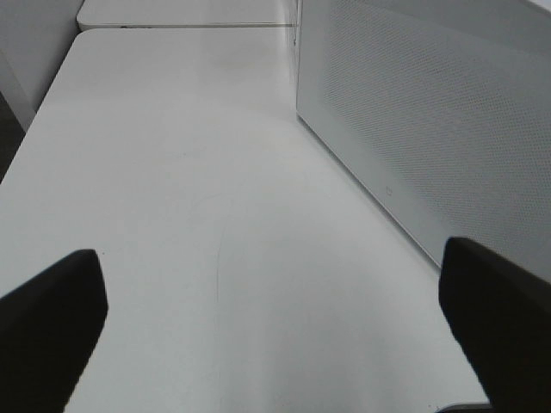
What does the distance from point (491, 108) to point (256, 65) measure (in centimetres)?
40.9

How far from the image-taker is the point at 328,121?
0.488 metres

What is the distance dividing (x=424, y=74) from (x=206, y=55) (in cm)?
40.9

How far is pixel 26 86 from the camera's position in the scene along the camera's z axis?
565mm

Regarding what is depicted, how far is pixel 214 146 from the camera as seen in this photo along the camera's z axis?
520 millimetres

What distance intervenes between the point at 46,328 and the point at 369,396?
0.296 metres

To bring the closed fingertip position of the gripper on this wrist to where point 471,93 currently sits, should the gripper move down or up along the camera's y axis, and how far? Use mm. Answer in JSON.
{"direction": "up", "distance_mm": 97}

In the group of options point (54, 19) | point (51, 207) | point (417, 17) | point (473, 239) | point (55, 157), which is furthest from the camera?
point (54, 19)

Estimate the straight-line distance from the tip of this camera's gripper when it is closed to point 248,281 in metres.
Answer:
0.283

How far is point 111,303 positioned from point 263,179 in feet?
0.660

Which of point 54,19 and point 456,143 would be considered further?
point 54,19

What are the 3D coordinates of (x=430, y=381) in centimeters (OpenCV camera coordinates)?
(12.3, 15.2, 33.7)

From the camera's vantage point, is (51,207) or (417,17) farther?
(51,207)

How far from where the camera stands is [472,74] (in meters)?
0.292

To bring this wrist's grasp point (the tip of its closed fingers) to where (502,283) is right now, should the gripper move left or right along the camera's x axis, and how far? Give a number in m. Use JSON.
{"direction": "right", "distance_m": 0.050}

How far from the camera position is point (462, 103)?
12.13 inches

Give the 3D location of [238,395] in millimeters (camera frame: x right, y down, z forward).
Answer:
(-28, 161, 332)

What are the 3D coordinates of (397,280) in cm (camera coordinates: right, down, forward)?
(11.4, 8.7, 39.6)

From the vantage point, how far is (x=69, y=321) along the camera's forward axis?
0.338 feet

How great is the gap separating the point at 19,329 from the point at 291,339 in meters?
0.300

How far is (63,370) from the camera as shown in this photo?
101 mm

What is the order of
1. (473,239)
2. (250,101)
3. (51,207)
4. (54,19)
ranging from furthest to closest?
(54,19) > (250,101) > (51,207) > (473,239)

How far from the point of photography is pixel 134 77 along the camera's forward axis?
0.619 meters

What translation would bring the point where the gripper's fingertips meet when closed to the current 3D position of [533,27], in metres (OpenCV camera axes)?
(0.147, -0.122, 0.122)

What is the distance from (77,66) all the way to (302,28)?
369 millimetres

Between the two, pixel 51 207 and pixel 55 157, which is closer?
pixel 51 207

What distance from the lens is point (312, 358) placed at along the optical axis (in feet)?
1.147
